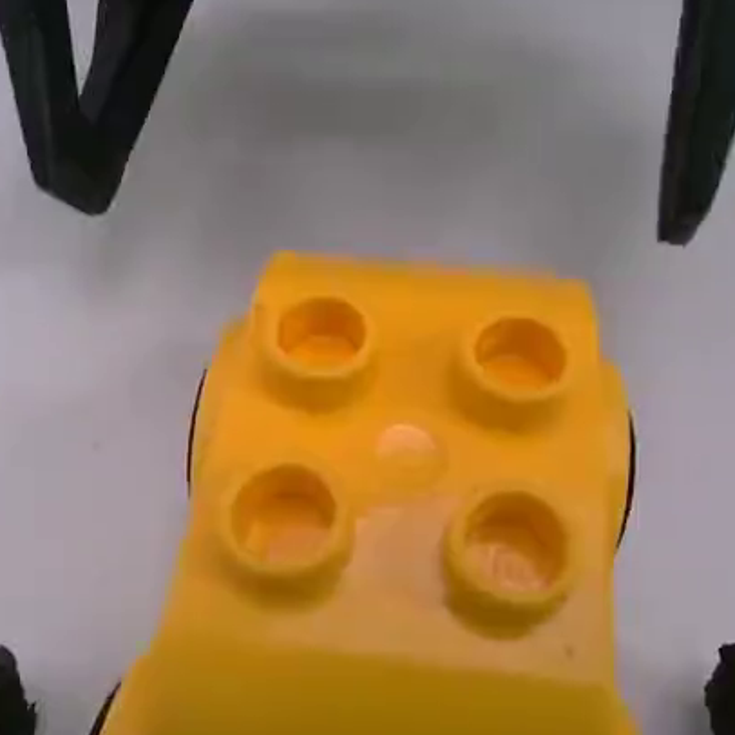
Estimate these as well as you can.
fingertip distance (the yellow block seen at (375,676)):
1.3 in
